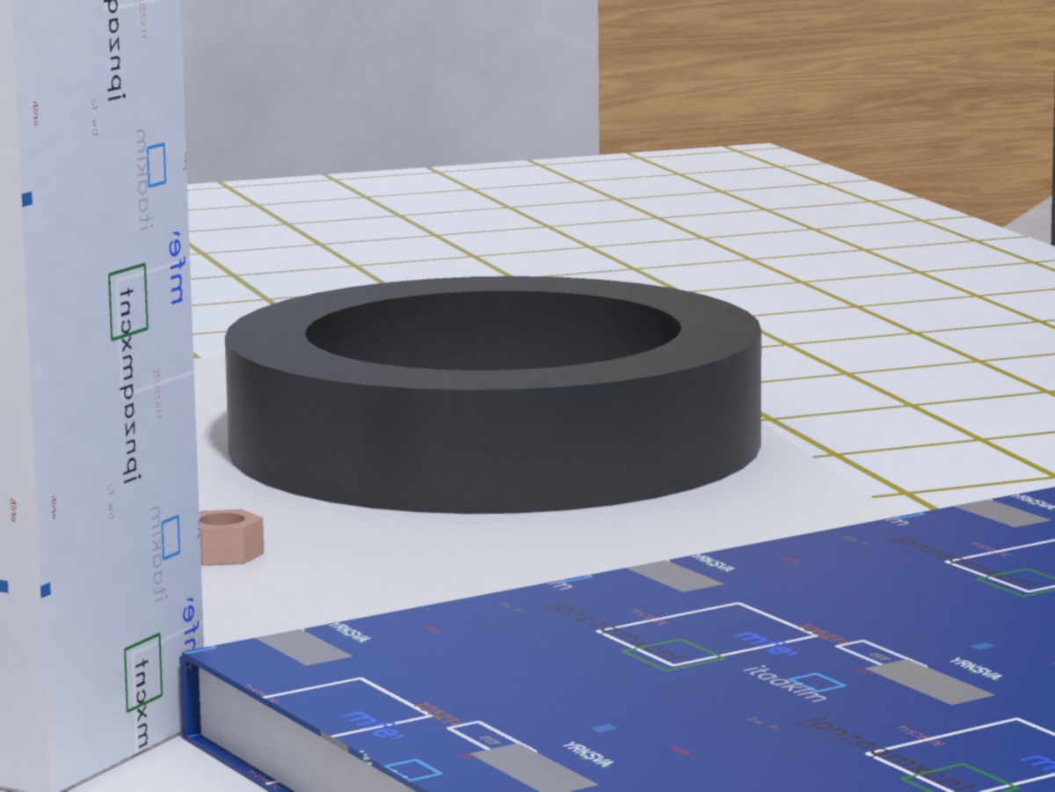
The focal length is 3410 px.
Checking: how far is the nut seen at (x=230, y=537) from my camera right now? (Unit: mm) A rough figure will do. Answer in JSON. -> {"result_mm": 608}
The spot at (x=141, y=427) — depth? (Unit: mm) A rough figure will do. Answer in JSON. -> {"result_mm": 501}
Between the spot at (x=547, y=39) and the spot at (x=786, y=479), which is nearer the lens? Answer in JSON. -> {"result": "spot at (x=786, y=479)"}
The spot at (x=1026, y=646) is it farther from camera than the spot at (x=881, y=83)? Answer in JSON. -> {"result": false}
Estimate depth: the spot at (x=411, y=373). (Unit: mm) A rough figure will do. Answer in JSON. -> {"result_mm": 649}
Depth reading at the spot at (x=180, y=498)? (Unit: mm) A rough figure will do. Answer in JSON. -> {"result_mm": 512}
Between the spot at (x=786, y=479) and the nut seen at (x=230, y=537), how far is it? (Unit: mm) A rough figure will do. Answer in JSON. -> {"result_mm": 117}
